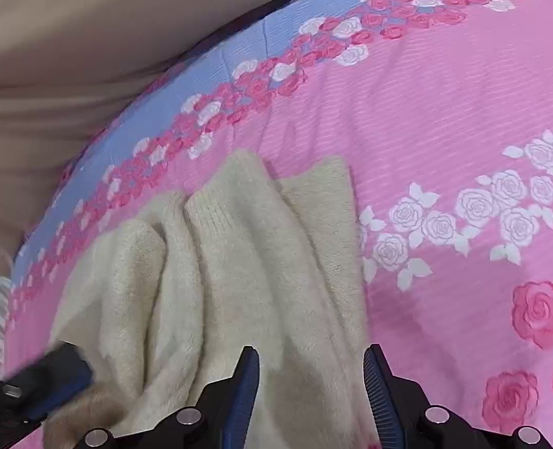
Prompt: depth from camera for the point at (435, 274)
a) 69 mm
b) 44 mm
c) 167 mm
d) 107 mm
Response: c

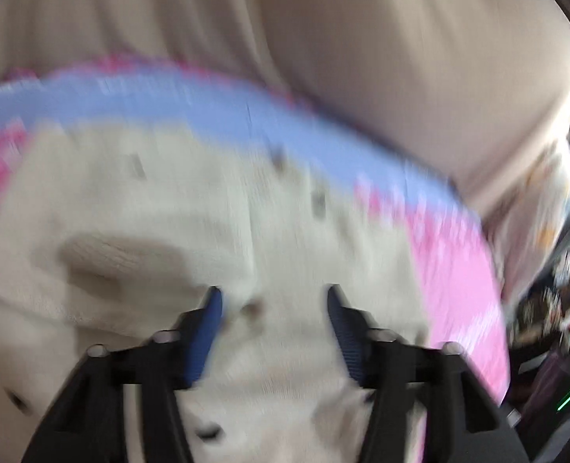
Prompt: depth from camera for the point at (148, 337)
a) 262 mm
b) 92 mm
c) 155 mm
d) 442 mm
Response: c

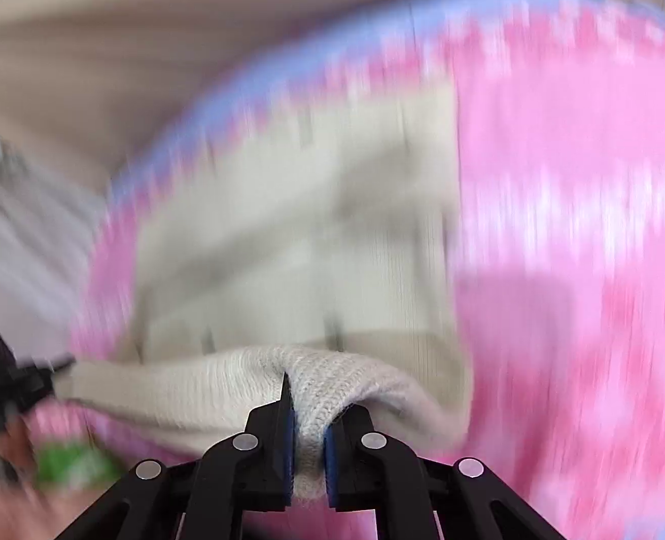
Prompt: depth from camera for the point at (113, 135)
a) 1147 mm
b) 714 mm
Response: b

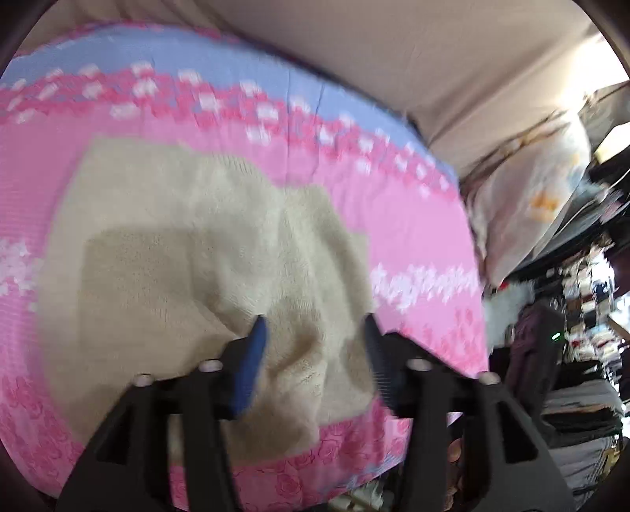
Prompt: depth from camera for the point at (449, 76)
a) 711 mm
b) 365 mm
Response: b

